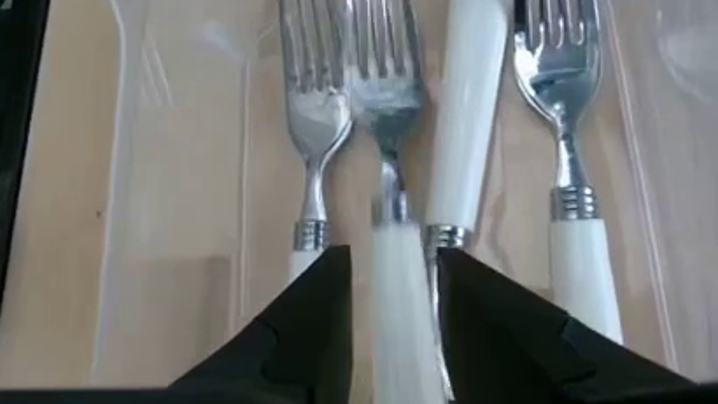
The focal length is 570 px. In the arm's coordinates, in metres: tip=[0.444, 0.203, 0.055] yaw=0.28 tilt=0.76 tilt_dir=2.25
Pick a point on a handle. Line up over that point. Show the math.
Handle: pixel (584, 282)
Going straight down, the gripper lands at: (453, 299)
Error right in the image: about 0.034 m
Error up in the image: about 0.002 m
Image right, in the arm's axes = (cos(yaw), sin(yaw)) = (cos(0.28), sin(0.28)) = (0.961, 0.276)
Image up, in the arm's axes = (-sin(yaw), cos(yaw)) = (-0.276, 0.961)
Move = error right * image right + error up * image up = 0.034 * (0.961, 0.276) + 0.002 * (-0.276, 0.961) = (0.032, 0.011) m
Target = tip + move = (0.444, 0.203) + (0.032, 0.011) = (0.476, 0.214) m
Distance to move = sqrt(0.032^2 + 0.011^2) = 0.034 m
Lined up to begin with (within 0.02 m)? 0.034 >= 0.02, so no
